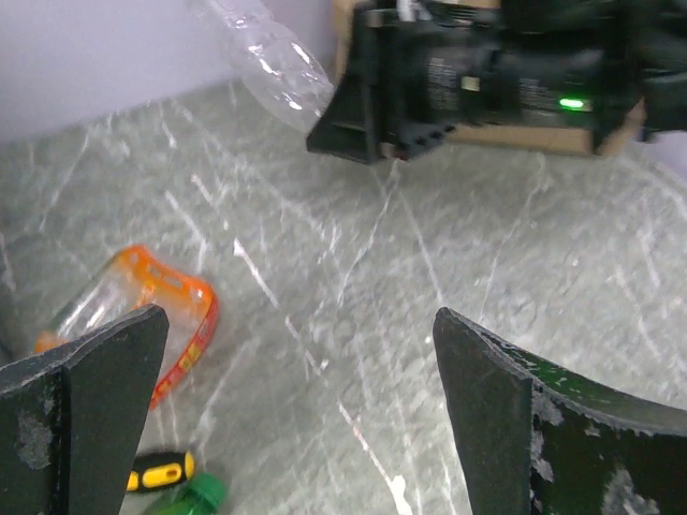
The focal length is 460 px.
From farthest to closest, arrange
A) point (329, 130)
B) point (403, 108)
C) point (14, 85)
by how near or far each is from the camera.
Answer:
point (14, 85)
point (329, 130)
point (403, 108)

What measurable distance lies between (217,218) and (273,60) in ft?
0.72

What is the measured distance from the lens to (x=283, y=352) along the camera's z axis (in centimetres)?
45.4

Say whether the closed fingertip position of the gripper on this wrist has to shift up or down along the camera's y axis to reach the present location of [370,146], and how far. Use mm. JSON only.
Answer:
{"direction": "up", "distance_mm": 92}

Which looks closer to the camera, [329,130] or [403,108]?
[403,108]

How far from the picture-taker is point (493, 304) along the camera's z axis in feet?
1.71

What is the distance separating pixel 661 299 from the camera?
0.56 meters

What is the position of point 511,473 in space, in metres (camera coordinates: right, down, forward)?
(0.032, 0.042, 0.091)

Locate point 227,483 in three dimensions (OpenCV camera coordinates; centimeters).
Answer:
(-9.8, 18.9, 38.0)

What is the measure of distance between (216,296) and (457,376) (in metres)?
0.35

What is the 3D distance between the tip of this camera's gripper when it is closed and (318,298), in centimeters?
34.6

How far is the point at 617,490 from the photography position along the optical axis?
2.39 inches

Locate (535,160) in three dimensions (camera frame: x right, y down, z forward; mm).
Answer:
(271, -138, 671)

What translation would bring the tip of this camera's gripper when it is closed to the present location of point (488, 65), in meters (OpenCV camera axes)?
(0.093, -0.123, 0.107)

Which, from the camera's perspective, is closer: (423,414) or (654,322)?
(423,414)

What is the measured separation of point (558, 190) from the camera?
640mm

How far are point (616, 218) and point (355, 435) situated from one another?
0.46 metres

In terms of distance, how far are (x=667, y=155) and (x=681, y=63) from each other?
641mm

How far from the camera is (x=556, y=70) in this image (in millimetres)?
236

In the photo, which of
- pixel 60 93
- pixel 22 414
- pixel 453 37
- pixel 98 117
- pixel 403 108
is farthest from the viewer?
pixel 98 117

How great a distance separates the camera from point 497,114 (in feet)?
0.88

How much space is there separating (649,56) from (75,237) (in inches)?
20.52

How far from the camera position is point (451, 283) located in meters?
0.53

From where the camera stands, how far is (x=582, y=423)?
67mm

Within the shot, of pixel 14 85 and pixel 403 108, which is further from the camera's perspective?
pixel 14 85

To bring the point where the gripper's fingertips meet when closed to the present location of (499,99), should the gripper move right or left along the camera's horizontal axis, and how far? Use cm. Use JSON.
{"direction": "right", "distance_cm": 10.0}

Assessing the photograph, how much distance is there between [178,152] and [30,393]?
21.99 inches
